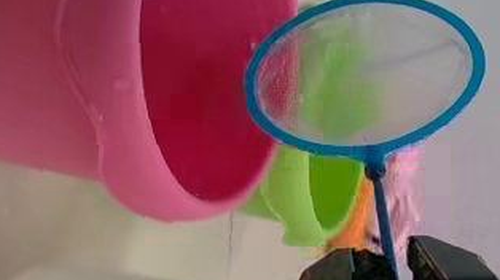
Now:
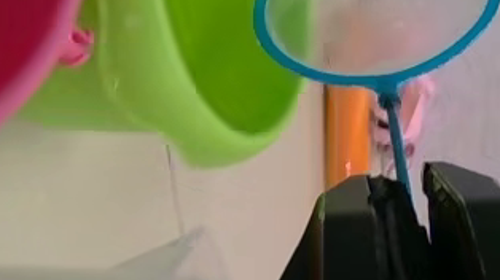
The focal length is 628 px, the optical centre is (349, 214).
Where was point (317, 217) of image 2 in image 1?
on the gripper
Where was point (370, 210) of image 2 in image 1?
on the gripper
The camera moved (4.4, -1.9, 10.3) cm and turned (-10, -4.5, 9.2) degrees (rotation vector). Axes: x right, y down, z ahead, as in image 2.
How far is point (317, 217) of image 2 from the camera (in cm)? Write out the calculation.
In image 1: it moves with the camera, so can't triangulate
Depth by eye ≈ 7.6 cm
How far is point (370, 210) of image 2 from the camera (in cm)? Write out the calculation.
In image 1: it moves with the camera, so can't triangulate
Depth by eye ≈ 7.6 cm
